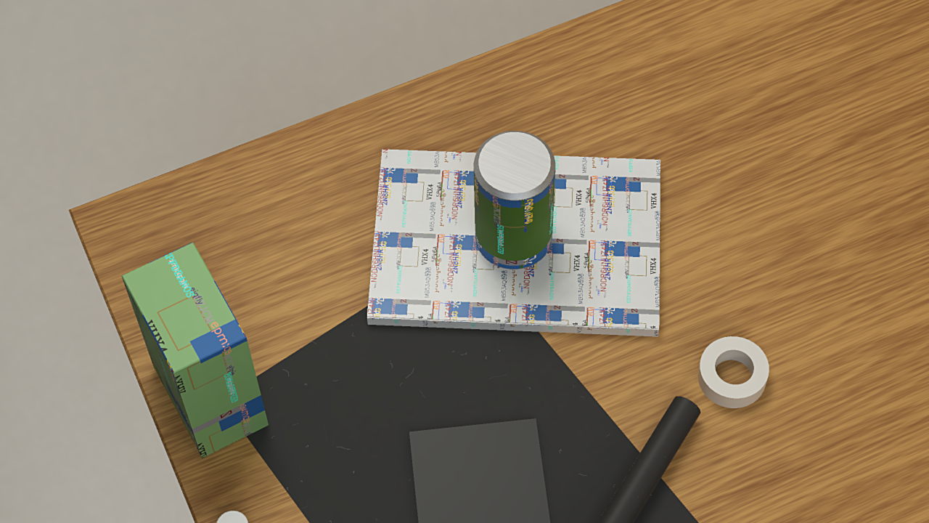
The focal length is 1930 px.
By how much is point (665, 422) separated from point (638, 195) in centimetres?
22.2

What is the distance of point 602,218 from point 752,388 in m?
0.204

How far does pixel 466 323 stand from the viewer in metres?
1.624

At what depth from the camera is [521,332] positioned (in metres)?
1.630

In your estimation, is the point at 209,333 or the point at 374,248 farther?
the point at 374,248

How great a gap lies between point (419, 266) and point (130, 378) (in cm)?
89.8

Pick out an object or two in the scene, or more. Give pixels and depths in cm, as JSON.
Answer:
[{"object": "box", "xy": [197, 349], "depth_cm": 144.8}, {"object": "can", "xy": [514, 199], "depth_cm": 154.0}]

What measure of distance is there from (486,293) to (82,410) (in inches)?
37.37

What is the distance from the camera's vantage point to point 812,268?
1.656 m

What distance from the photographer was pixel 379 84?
2.660 metres

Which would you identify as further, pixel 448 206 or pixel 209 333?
pixel 448 206

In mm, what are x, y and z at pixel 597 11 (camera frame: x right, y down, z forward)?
(123, -232, 1792)

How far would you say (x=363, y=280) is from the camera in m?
1.657

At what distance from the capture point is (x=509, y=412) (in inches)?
62.75

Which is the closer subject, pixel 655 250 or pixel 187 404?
pixel 187 404

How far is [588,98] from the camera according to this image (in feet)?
5.725

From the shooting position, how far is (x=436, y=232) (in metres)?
1.664

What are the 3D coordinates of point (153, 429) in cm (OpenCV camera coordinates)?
(-38.8, 21.0, 241.2)
